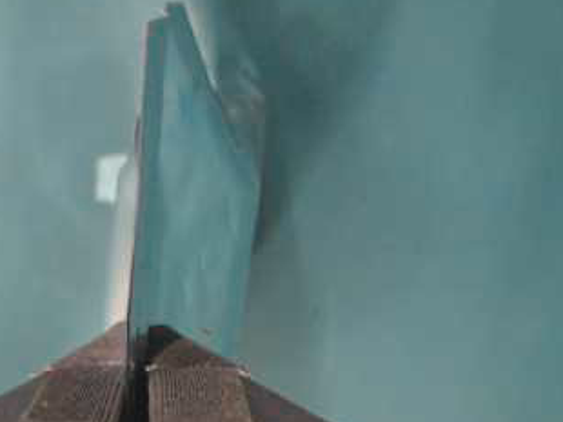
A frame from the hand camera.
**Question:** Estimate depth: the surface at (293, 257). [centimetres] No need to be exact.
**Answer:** Around 31cm.

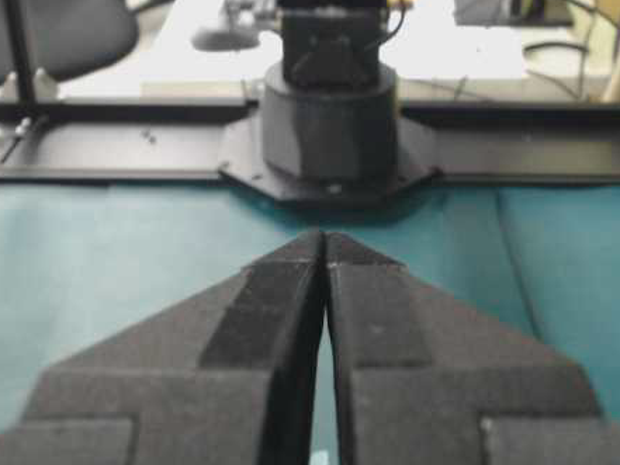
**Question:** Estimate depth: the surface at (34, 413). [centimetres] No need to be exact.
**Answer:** Around 8cm.

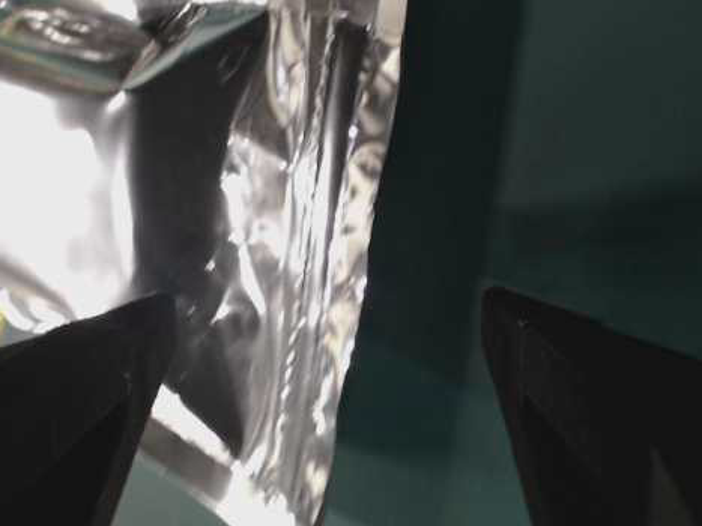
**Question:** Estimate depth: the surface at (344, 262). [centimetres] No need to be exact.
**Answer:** Around 20cm.

